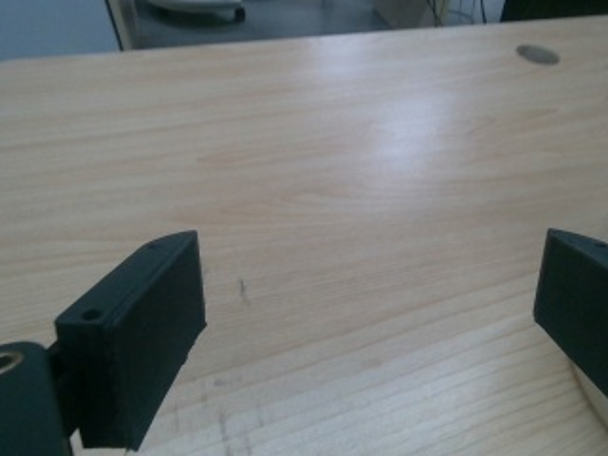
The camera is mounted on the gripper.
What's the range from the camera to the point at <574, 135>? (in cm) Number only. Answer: 34
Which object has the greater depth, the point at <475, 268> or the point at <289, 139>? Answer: point at <289, 139>
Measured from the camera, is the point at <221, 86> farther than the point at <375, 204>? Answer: Yes.
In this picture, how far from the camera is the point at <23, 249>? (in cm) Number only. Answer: 24
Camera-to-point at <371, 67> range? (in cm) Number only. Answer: 41
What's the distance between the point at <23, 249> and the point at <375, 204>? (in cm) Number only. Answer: 21
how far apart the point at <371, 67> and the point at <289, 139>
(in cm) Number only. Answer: 15
